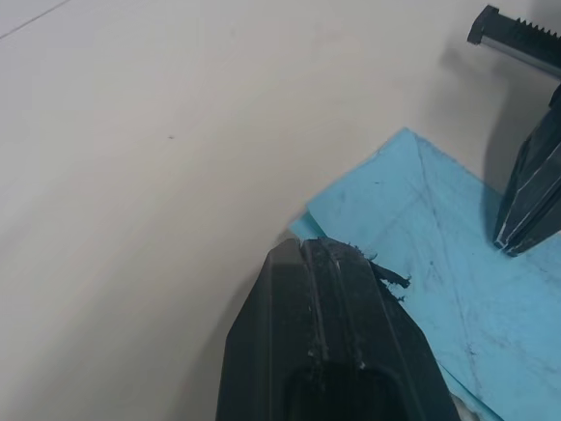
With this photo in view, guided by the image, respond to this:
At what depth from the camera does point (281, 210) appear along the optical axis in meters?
0.126

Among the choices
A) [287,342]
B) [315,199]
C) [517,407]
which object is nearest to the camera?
[287,342]

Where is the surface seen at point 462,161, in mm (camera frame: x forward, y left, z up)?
(143, -69, 18)

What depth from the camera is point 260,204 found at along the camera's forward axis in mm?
127

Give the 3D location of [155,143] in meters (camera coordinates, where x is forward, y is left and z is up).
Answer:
(0.141, 0.046, 0.025)

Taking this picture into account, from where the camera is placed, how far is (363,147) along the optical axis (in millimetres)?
143

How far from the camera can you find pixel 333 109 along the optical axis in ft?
0.504

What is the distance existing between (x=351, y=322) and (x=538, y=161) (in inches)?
3.64

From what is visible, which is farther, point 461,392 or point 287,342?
point 461,392

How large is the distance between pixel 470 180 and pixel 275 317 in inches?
3.94

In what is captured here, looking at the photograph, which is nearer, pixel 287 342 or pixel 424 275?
pixel 287 342

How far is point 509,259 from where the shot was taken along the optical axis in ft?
0.375

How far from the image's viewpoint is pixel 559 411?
8.9 centimetres

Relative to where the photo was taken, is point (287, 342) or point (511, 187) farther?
point (511, 187)

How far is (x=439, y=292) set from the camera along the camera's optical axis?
10.6 centimetres

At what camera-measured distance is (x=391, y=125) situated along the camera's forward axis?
150 millimetres

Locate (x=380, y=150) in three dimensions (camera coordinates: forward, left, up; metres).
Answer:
(0.137, -0.036, 0.022)

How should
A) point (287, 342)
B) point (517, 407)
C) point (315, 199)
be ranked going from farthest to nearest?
point (315, 199) > point (517, 407) > point (287, 342)

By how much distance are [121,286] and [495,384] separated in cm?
10.4

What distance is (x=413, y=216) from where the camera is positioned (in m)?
0.120

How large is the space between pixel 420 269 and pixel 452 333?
19mm

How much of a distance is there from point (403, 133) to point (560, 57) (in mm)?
62
